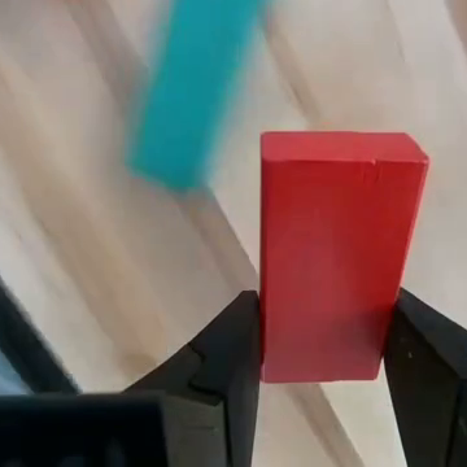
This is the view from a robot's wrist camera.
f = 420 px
**How far should the jaws open to grab the red block at <341, 253>? A rough figure will do.**
Around 3 cm

**distance from camera to the red block at <341, 253>? A rough figure will do.**
Around 8 cm

